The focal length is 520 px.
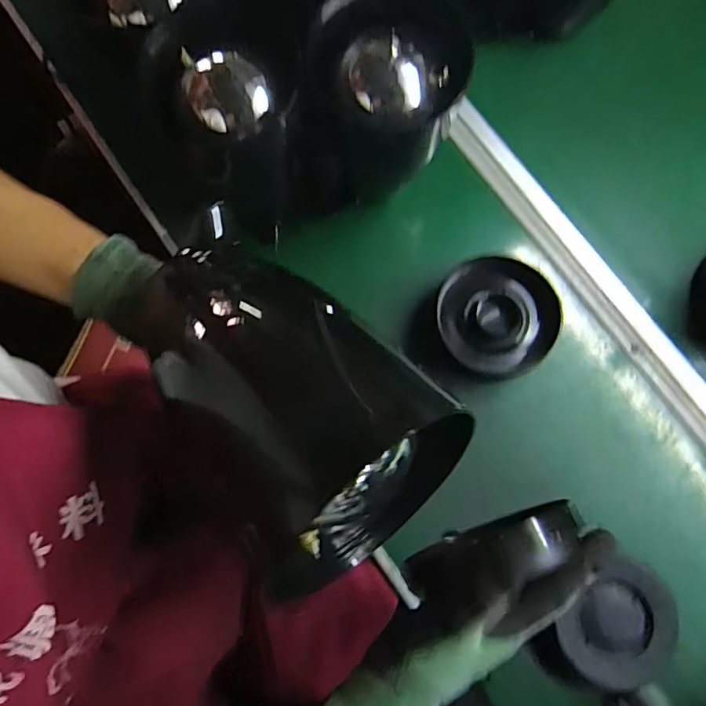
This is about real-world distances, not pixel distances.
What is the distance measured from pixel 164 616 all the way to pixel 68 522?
0.141 meters

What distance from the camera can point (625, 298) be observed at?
1.804ft

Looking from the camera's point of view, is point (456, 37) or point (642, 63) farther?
point (642, 63)

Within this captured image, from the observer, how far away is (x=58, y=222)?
0.336 meters

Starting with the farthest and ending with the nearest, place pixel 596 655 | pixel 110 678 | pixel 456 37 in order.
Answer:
pixel 596 655 → pixel 456 37 → pixel 110 678

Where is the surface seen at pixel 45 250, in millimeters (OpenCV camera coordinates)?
(-196, -65, 332)

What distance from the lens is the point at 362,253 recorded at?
56.2 cm

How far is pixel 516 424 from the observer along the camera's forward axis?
1.755 feet

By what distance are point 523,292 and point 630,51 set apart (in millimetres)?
306

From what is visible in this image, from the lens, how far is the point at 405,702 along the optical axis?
11.50 inches

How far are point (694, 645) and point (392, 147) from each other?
1.804ft

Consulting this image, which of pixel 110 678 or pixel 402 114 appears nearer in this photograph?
pixel 110 678

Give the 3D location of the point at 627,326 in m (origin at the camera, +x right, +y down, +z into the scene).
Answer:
(0.287, -0.027, 0.544)

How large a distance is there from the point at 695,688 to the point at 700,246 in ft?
1.460

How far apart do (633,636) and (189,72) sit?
63.1cm

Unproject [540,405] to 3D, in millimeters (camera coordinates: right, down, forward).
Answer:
(193, 54, 538)

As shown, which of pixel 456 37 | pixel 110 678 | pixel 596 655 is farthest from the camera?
pixel 596 655

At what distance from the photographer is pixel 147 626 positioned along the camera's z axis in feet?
1.205

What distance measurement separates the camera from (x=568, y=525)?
12.67 inches

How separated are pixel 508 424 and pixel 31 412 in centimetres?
42.8

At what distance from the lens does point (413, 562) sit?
0.357m

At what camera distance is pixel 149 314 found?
1.156 ft

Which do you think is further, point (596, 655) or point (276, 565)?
point (596, 655)
